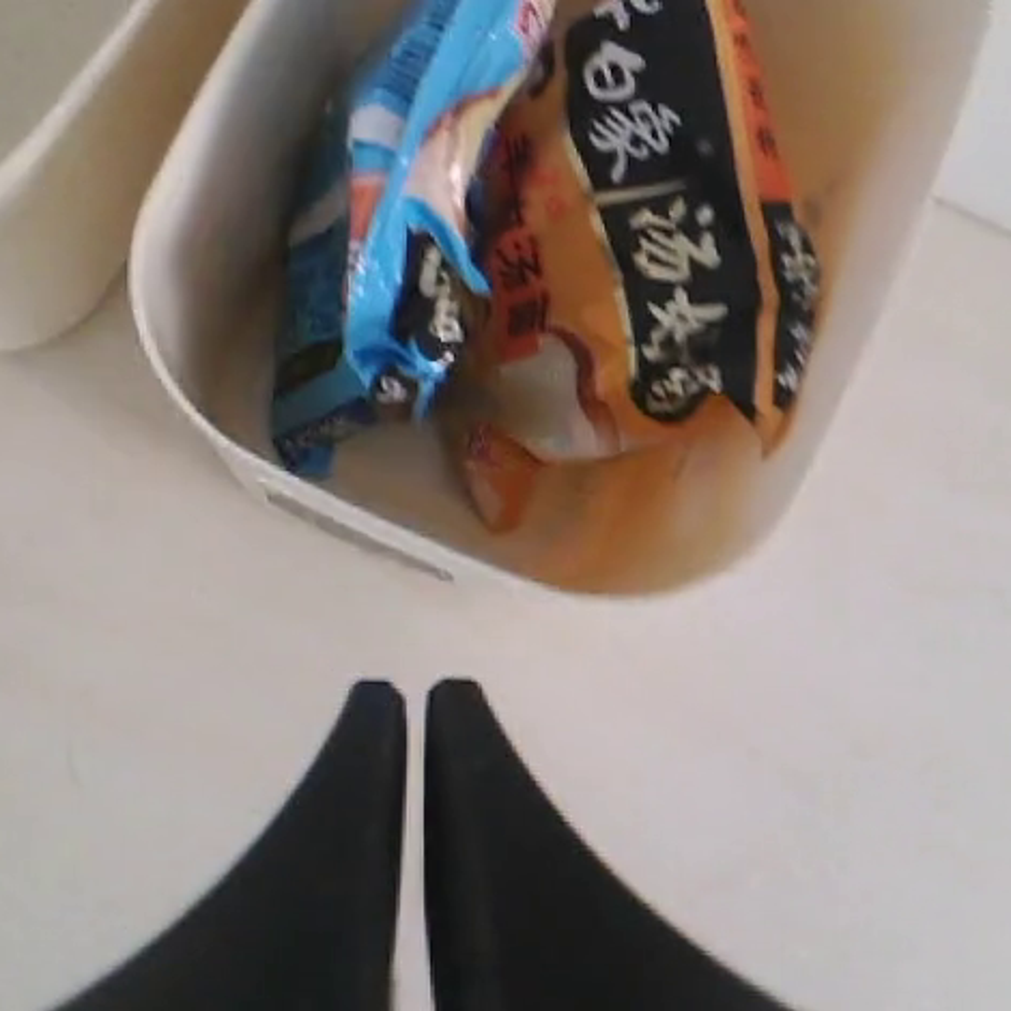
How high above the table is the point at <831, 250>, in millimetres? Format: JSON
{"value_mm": 113}
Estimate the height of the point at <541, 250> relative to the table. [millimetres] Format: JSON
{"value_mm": 79}
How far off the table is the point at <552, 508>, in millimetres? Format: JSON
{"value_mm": 17}
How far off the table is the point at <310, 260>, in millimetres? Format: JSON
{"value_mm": 74}
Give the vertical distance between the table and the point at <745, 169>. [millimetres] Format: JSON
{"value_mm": 118}
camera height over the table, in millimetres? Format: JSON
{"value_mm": 387}
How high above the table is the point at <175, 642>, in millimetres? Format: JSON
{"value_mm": 0}
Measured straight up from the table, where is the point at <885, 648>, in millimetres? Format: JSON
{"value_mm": 0}
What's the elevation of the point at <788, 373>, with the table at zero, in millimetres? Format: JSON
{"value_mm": 125}
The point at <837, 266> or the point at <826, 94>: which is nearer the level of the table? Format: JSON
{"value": "point at <826, 94>"}
